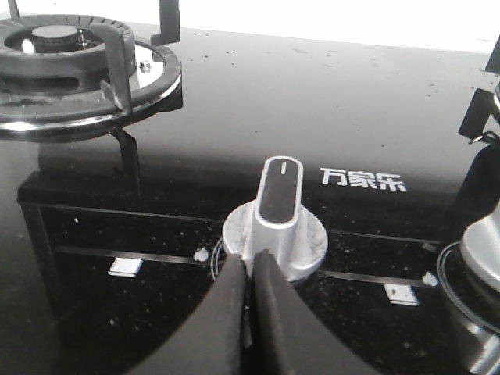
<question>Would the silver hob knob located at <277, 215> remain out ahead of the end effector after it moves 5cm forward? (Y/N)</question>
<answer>N</answer>
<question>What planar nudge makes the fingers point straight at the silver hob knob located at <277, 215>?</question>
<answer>Right by 1.0cm / up by 1.2cm</answer>
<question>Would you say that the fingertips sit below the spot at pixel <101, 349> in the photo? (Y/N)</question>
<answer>N</answer>
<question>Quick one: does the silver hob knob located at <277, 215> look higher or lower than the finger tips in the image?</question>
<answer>Higher</answer>
